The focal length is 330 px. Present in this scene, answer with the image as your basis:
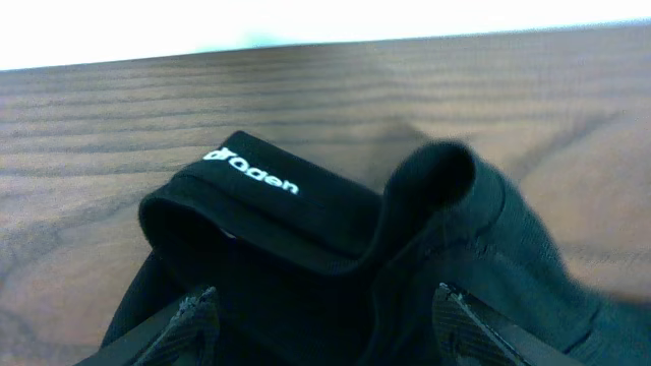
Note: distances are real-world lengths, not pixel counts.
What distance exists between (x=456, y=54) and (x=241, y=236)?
15.0cm

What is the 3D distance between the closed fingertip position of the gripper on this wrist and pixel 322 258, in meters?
0.017

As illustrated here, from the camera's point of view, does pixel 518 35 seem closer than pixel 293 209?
No

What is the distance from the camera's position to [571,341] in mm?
105

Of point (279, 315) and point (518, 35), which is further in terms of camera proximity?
point (518, 35)

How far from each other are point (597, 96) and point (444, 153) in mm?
136

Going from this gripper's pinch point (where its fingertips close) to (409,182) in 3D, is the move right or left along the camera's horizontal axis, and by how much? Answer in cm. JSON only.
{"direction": "right", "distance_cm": 2.9}

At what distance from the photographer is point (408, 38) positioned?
0.179m

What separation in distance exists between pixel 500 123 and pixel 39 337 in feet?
0.689

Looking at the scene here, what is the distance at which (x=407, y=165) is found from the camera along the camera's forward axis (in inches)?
4.48

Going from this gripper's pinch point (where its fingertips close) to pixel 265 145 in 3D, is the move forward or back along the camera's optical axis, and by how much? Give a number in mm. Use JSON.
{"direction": "forward", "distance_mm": 37}

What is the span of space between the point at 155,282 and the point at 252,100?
0.291 feet

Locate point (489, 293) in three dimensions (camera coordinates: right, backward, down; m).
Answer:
(0.052, -0.106, 0.036)

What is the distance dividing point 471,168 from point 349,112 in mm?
72

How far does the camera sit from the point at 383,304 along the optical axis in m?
0.106

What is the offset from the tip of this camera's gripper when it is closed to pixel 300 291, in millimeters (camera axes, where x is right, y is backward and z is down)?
(-8, -15, 2)

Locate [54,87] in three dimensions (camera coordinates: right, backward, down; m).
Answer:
(-0.123, -0.147, -0.043)

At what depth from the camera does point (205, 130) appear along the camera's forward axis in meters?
0.147

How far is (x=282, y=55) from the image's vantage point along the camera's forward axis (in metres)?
0.166

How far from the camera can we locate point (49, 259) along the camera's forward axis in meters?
0.121

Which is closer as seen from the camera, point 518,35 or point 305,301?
point 305,301

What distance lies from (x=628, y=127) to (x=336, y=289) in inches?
7.10

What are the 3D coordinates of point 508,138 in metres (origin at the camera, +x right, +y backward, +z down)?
(0.089, -0.162, -0.022)

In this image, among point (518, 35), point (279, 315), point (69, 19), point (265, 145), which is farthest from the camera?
point (518, 35)

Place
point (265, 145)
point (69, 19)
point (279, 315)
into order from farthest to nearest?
point (69, 19)
point (265, 145)
point (279, 315)

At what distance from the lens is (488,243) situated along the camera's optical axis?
10.5 cm

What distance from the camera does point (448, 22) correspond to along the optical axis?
184 millimetres
